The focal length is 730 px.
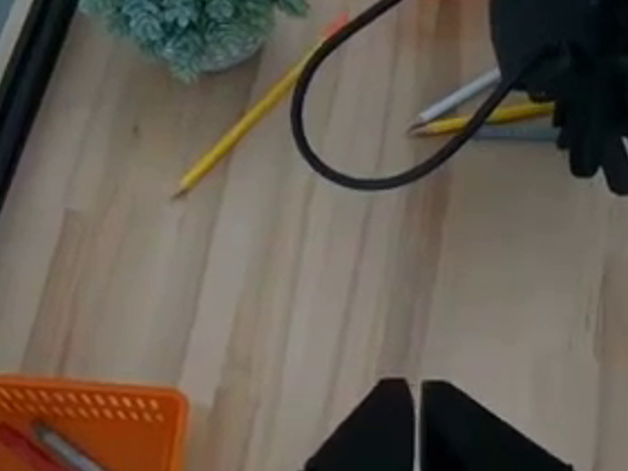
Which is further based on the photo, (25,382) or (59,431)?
(59,431)

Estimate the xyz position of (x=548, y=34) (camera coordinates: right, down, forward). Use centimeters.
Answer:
(12.4, -10.6, 38.3)

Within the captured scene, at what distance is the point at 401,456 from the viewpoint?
0.249 ft

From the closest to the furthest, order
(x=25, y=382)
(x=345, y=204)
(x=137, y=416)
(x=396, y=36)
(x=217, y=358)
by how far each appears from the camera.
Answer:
(x=25, y=382) → (x=137, y=416) → (x=217, y=358) → (x=345, y=204) → (x=396, y=36)

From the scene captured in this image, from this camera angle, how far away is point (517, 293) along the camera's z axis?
45.9 centimetres

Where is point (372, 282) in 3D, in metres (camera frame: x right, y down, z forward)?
(0.037, 0.030, 0.457)

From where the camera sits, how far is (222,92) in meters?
0.50

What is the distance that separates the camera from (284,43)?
52.2 cm

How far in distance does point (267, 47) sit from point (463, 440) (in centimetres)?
46.9

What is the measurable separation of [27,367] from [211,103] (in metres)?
0.20

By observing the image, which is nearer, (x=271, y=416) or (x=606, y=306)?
(x=271, y=416)

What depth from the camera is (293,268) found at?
45.7 cm

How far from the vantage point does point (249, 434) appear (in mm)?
417

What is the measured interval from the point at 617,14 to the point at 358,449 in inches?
13.99

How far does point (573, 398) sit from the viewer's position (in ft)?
1.43

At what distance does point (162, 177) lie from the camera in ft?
1.56

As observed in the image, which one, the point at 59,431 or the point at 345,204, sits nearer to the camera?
the point at 59,431

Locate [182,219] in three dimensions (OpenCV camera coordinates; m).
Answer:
(-0.082, -0.009, 0.466)

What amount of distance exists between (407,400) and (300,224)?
0.38 m

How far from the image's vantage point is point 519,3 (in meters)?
0.40

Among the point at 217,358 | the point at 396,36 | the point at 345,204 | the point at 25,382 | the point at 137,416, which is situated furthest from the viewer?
the point at 396,36

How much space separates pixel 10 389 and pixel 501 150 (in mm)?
340

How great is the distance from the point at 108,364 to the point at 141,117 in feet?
0.55
